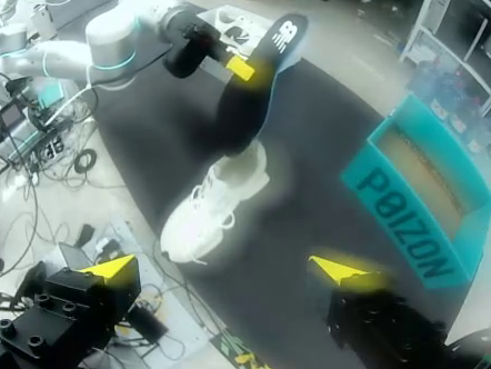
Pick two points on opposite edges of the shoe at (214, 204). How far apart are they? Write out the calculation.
True span: about 27.6 cm
Endpoints: (171, 260), (260, 145)
Span in pixels = sqrt((260 - 171)^2 + (260 - 145)^2) = 145 px
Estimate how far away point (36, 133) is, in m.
1.437
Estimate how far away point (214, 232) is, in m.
0.430
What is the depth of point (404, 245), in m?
0.402
